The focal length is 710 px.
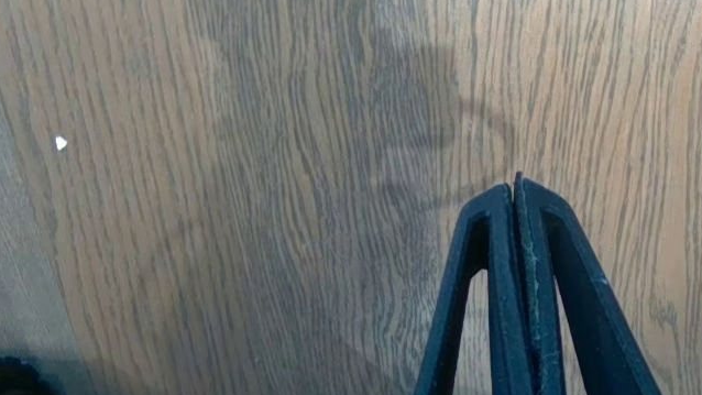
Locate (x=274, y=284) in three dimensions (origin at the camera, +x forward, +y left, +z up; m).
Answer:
(0.467, 0.050, -0.057)

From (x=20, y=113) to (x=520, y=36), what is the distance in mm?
296

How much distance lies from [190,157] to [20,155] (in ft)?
0.342

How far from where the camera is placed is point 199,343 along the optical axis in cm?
49.2

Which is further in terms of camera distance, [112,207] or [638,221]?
[112,207]

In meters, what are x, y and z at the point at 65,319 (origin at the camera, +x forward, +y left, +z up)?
(0.499, 0.192, -0.083)

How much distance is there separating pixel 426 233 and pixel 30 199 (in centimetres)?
24.7

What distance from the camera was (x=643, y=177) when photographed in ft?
1.342

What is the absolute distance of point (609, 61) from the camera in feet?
1.269

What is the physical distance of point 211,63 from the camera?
16.50 inches

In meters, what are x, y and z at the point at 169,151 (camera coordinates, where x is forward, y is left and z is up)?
(0.442, 0.108, 0.027)

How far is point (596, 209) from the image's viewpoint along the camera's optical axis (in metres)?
0.419

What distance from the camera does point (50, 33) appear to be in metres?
0.426

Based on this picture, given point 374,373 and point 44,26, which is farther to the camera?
point 374,373

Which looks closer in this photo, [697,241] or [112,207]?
[697,241]

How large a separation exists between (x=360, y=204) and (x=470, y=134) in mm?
80

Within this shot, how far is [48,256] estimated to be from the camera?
0.482 metres

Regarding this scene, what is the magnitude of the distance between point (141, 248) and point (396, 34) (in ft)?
0.698

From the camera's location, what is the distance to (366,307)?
465 mm

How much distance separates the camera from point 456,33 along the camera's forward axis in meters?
0.394

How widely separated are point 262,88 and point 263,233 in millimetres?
92
